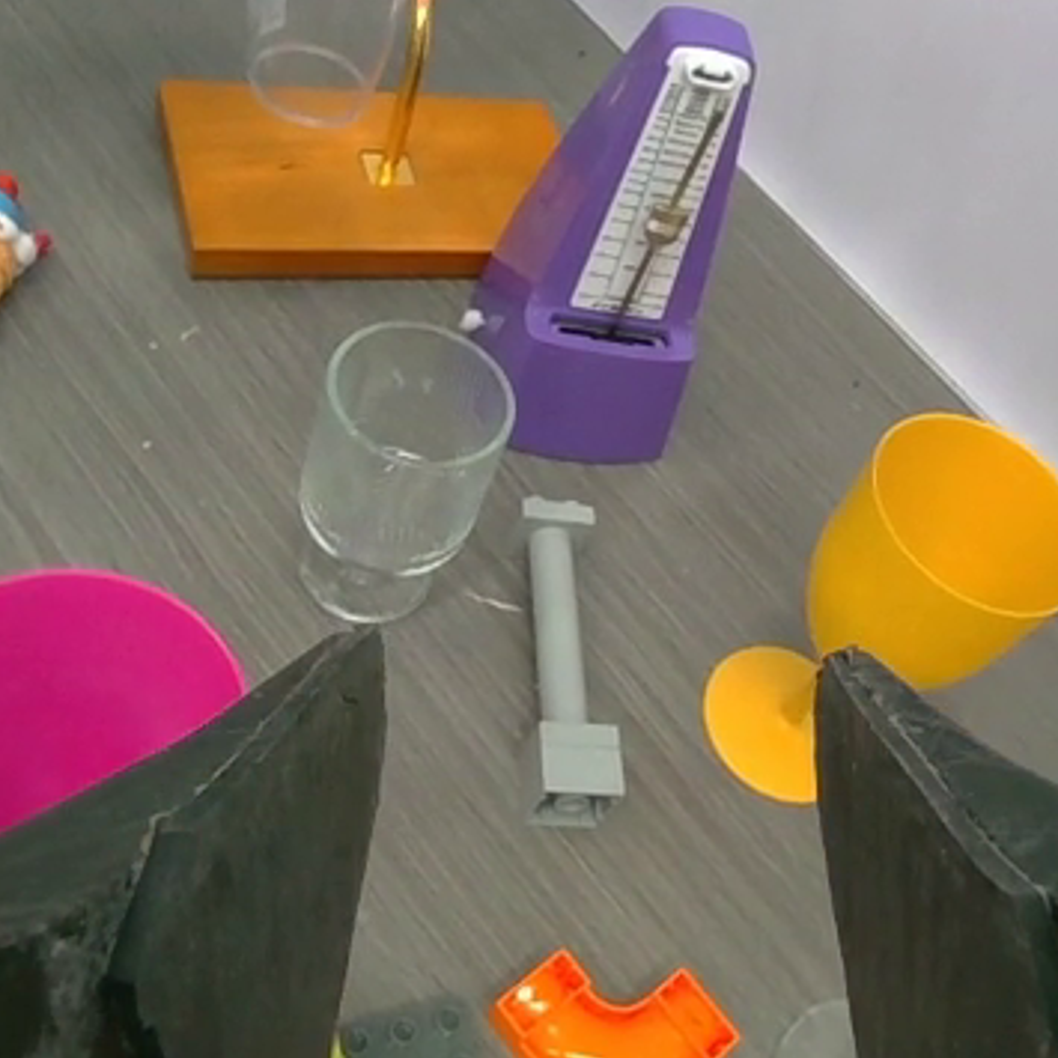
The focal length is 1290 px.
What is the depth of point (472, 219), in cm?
65.8
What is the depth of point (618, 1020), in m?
0.45
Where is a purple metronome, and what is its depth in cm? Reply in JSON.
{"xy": [585, 305], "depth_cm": 56.9}
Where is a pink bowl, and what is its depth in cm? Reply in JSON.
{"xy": [67, 666], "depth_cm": 33.4}
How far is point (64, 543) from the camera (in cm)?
50.1
